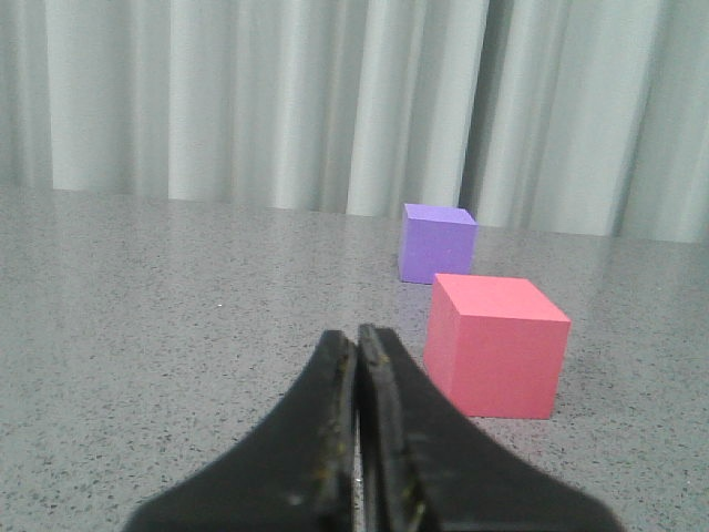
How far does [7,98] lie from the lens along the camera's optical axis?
68.1 cm

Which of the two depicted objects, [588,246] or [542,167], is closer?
[588,246]

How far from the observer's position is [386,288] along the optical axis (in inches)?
18.48

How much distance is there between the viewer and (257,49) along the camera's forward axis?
680 mm

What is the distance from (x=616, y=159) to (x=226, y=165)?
0.51 metres

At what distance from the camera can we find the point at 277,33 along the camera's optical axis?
663mm

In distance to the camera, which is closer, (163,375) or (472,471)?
(472,471)

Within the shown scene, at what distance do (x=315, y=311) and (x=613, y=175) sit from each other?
1.613ft

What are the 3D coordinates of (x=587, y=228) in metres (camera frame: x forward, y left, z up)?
(0.737, -0.313, 0.017)

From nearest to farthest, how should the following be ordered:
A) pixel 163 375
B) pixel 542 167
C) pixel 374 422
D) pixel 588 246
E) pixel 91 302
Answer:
1. pixel 374 422
2. pixel 163 375
3. pixel 91 302
4. pixel 588 246
5. pixel 542 167

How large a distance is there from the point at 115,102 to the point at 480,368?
0.60 metres

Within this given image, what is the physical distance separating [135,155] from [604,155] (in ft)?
2.01

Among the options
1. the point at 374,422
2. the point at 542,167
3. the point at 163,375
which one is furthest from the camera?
the point at 542,167

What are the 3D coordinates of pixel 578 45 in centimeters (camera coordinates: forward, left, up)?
(69.2, -28.2, 24.7)

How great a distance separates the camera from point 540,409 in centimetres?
30.1

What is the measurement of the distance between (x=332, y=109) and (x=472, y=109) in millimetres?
179

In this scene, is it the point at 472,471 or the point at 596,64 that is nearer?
the point at 472,471

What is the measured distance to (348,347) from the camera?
0.369ft

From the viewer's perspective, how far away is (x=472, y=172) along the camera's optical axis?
0.73 m

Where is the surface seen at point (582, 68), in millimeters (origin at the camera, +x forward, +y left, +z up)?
(696, -288, 220)

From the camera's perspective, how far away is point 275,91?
26.79 inches

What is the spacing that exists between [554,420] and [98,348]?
0.27 m

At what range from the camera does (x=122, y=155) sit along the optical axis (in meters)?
0.72
